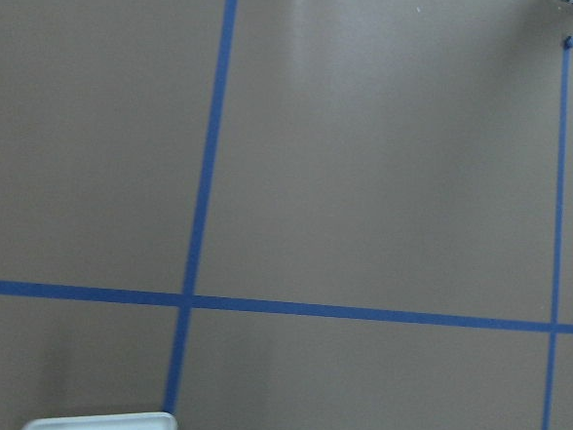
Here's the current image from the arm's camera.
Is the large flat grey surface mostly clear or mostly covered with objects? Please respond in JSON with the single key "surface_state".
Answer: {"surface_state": "mostly clear"}
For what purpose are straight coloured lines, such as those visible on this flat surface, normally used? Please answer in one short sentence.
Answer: They are normally used to mark out separate areas or positions on a surface.
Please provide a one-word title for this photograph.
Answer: Gridlines
quick check: the point located at column 96, row 428 or pixel column 308, row 280 closer to cam?
Answer: The point located at column 96, row 428
Using depth, how far is pixel column 406, row 27 from pixel column 308, row 280?
Answer: 27.1 cm
Taking depth into account, what's the distance between the point located at column 96, row 428 and pixel column 303, row 345?
Answer: 17.4 cm
